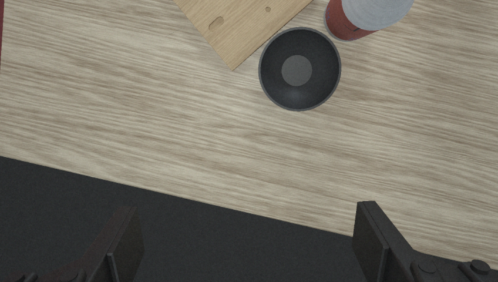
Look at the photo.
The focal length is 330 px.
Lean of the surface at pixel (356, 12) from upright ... 26°
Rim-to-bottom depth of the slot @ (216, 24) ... 0.004 m
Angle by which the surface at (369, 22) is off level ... 65°
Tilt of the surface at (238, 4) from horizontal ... 0°
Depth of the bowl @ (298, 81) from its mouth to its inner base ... 0.037 m
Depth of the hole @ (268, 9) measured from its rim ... 0.003 m
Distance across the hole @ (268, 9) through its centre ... 0.006 m
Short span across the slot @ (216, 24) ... 0.010 m
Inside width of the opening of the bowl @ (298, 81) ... 0.089 m
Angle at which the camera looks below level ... 78°
